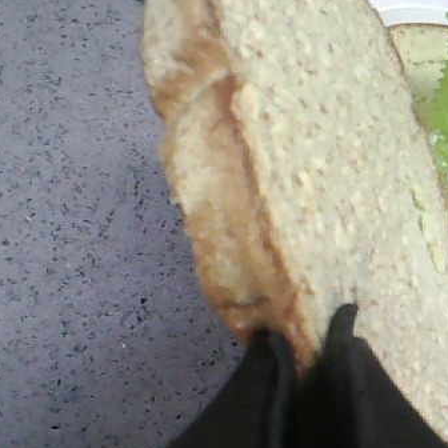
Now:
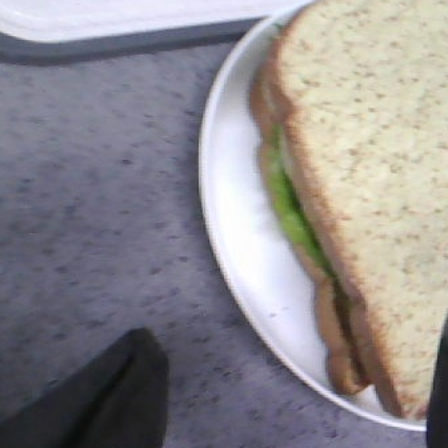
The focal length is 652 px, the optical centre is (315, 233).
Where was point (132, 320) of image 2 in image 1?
hidden
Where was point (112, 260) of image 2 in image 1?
hidden
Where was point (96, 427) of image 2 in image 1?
on the gripper
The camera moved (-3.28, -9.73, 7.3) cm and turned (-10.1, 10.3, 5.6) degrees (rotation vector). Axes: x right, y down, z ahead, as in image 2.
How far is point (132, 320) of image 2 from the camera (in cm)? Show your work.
Match in image 1: hidden, so can't triangulate
Depth ≈ 22.5 cm
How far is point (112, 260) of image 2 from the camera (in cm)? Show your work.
Match in image 1: hidden, so can't triangulate
Depth ≈ 22.7 cm
